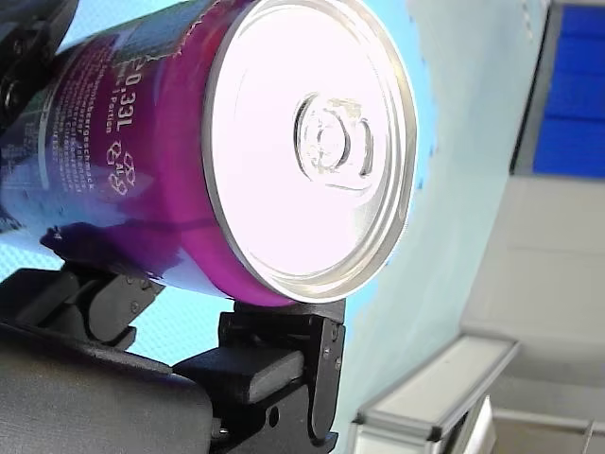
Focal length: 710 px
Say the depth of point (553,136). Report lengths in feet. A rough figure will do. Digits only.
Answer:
5
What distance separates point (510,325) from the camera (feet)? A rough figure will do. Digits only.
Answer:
4
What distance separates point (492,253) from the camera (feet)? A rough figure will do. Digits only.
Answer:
5
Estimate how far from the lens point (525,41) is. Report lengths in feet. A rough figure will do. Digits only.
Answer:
5
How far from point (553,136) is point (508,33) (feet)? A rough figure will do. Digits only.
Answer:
1
